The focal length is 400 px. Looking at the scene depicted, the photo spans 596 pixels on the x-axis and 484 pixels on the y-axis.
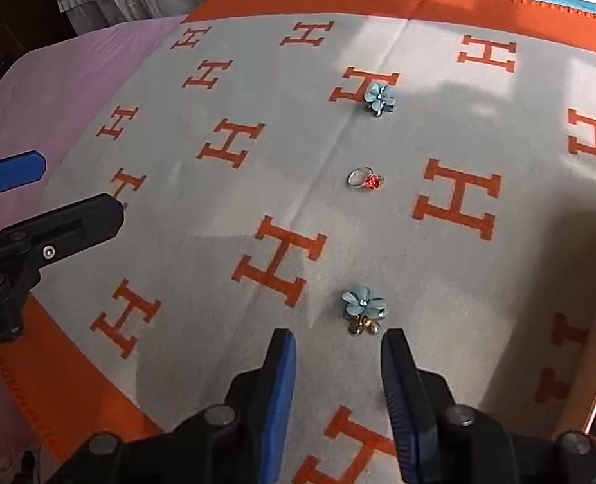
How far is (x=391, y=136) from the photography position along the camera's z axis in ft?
0.799

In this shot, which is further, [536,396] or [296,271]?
[296,271]

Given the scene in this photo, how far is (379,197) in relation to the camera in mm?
223

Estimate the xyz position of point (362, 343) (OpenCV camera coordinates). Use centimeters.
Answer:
(3.1, 4.9, 18.4)

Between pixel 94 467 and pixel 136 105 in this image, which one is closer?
pixel 94 467

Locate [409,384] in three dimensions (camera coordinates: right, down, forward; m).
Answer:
(0.027, 0.035, 0.089)

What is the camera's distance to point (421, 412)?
7.8 centimetres

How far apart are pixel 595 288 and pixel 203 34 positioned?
0.468 metres

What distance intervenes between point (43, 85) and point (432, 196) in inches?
48.18

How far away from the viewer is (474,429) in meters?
0.068

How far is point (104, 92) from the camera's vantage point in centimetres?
72.2

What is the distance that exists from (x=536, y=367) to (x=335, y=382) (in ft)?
0.312

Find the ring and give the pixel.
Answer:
(361, 178)

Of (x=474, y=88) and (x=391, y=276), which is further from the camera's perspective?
(x=474, y=88)

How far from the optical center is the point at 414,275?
19.2 cm

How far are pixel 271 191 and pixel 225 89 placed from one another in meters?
0.145

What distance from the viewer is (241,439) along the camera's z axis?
0.251 ft

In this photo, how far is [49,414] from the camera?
8.68 inches
